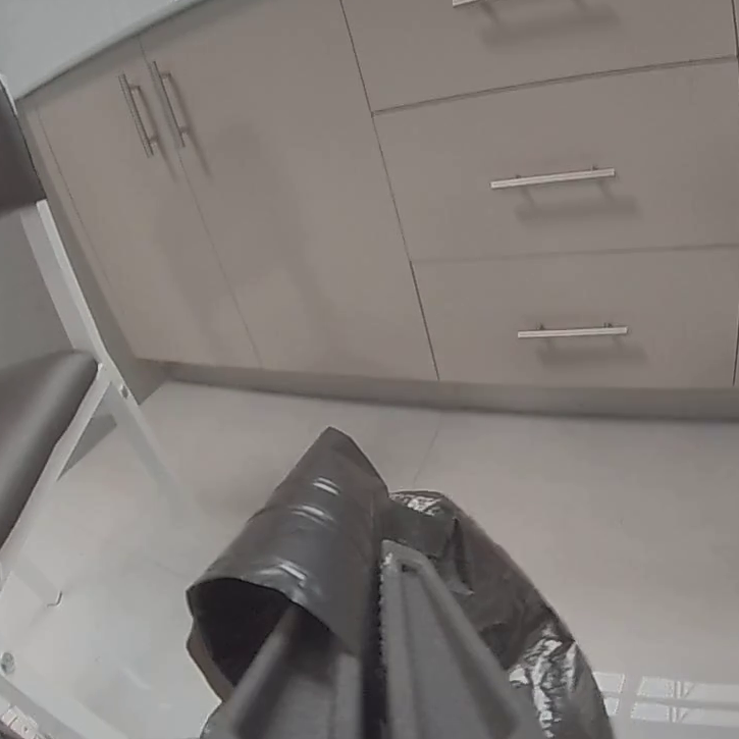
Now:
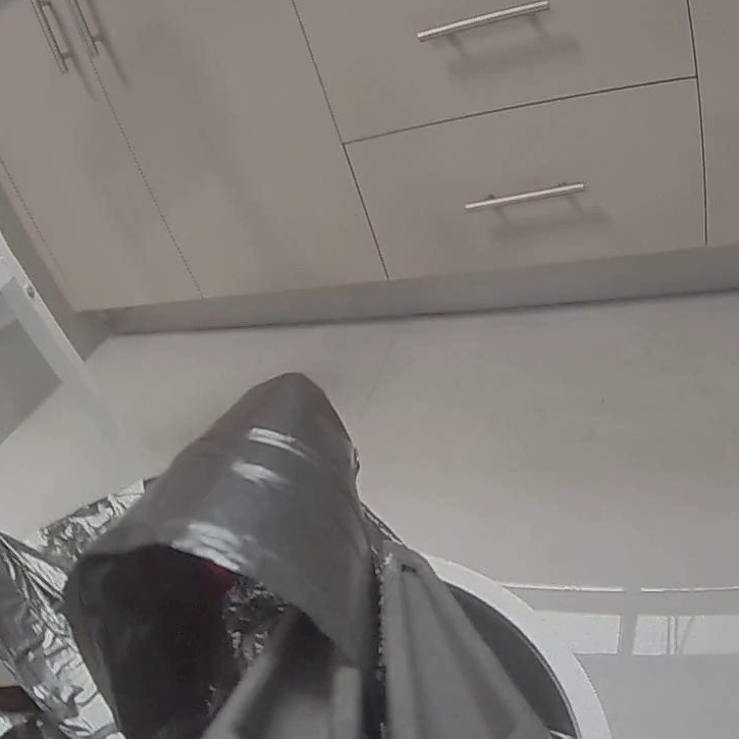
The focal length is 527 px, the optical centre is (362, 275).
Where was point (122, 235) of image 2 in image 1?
[191, 303]
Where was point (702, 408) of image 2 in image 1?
[708, 538]
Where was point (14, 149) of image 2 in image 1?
[93, 209]
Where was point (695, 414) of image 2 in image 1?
[701, 543]
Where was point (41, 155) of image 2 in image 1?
[119, 219]
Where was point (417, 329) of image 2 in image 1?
[460, 422]
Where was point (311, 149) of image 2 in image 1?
[380, 261]
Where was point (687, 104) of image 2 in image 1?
[731, 267]
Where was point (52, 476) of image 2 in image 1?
[110, 522]
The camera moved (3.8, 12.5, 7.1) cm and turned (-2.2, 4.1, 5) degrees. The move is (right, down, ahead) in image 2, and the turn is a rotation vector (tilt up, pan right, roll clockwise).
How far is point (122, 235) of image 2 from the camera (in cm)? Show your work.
Match in image 1: (191, 303)
Lens distortion: too large to triangulate
Depth by eye: about 94.7 cm
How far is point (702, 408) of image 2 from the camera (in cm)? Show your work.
Match in image 1: (708, 538)
Lens distortion: too large to triangulate
Depth by eye: about 53.7 cm
